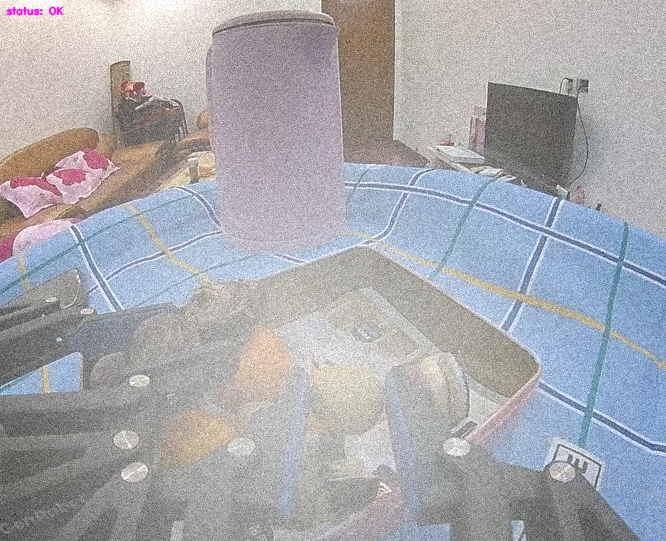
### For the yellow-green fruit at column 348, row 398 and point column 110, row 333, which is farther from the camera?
point column 110, row 333

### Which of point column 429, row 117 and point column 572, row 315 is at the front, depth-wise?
point column 572, row 315

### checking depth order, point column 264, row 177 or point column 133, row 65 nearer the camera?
point column 264, row 177

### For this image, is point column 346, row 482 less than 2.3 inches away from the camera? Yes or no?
no

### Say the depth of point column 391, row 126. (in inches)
162.8 inches

